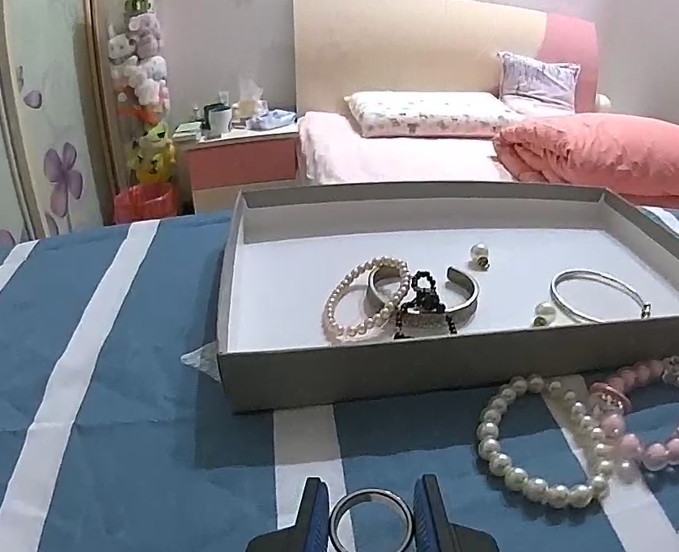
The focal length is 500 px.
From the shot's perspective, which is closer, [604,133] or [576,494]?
[576,494]

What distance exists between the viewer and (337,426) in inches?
8.46

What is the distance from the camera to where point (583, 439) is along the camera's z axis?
0.20 meters

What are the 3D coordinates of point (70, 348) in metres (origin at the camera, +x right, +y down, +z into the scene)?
(-0.165, 0.038, 0.273)

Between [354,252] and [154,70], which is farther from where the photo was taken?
[154,70]

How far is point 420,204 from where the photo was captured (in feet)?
1.32

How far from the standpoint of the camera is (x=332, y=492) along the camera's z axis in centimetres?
18.2

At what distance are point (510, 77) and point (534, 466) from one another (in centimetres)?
228.6

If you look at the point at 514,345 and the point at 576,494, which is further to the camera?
the point at 514,345

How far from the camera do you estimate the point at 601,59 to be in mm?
2257

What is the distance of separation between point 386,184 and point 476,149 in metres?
1.47

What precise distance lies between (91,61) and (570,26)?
222.4 centimetres

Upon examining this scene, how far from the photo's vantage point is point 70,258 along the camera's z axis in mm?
383

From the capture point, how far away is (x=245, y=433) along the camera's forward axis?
0.696 ft

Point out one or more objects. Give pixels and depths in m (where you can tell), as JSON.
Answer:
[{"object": "pink bead bracelet", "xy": [669, 421]}, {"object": "grey tray", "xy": [455, 380], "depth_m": 0.228}, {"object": "silver ring", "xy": [371, 530]}, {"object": "white pearl bracelet", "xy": [544, 445]}]

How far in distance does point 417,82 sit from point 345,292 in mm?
2093

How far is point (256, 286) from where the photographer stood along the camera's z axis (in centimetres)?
32.1

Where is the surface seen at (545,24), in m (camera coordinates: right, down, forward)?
(0.960, -1.282, 2.091)
